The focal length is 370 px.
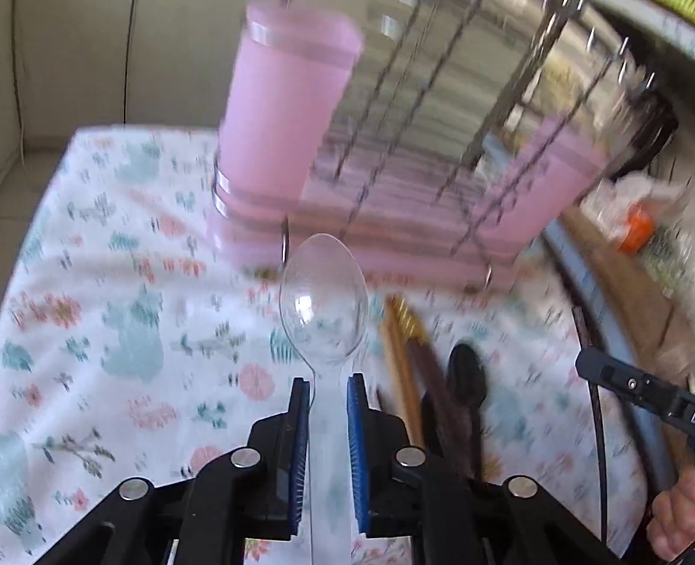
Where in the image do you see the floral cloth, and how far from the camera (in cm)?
[100, 376], 16.2 cm

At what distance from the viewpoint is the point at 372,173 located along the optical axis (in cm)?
30.2

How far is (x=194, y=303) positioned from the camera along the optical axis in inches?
8.54

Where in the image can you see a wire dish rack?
(475, 96)

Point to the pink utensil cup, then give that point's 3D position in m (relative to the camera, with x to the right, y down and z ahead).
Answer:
[287, 103], at (-0.028, -0.085, 0.158)

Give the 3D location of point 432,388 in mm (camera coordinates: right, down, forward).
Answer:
(56, 68, 226)

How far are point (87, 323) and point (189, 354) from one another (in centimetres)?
6.8

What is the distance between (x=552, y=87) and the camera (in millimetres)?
493

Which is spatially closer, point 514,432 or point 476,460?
point 476,460

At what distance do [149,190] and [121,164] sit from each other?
0.141ft

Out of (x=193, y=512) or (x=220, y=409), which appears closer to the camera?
(x=193, y=512)

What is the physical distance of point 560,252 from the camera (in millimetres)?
489

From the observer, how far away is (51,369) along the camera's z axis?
0.490 ft

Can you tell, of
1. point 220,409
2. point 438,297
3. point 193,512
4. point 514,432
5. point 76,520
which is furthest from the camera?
point 438,297

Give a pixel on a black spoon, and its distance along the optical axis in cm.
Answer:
(470, 373), 24.1 cm

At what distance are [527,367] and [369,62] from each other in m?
0.93

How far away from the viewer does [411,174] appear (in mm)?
322

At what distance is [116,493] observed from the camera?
5.9 cm

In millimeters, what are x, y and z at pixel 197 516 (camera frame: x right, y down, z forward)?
(-29, 46, 57)

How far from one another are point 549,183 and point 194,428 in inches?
11.11

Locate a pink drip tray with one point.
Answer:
[386,233]

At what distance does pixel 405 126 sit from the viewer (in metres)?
1.09

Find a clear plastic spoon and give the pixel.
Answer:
(323,306)
